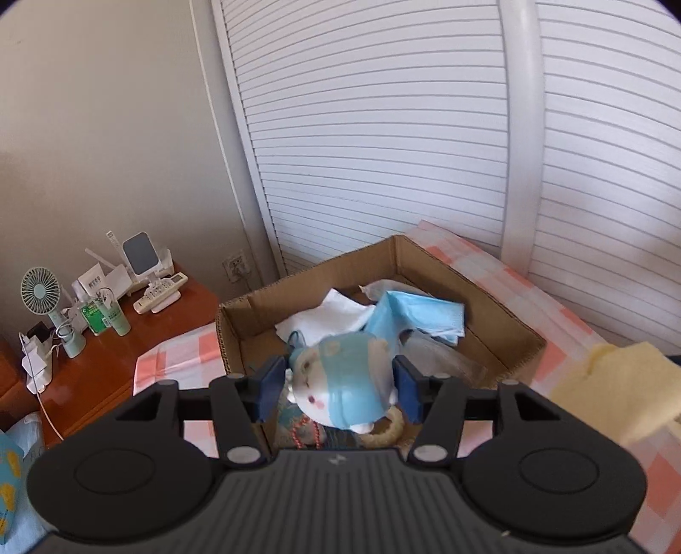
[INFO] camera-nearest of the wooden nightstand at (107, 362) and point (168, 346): point (168, 346)
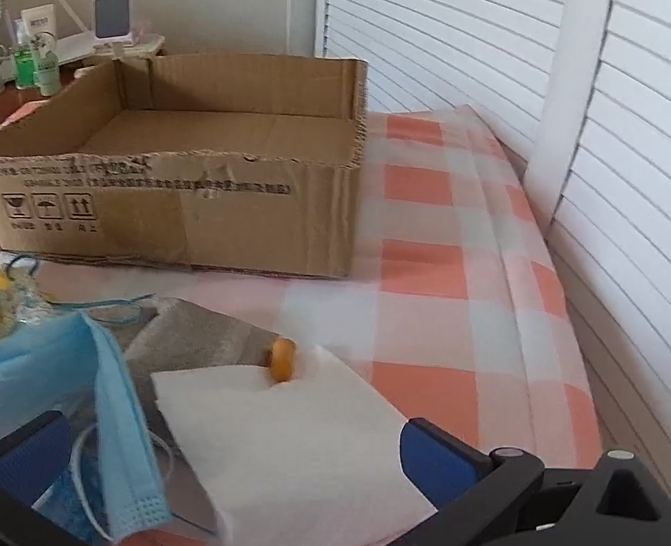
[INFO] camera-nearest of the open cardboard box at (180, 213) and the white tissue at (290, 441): white tissue
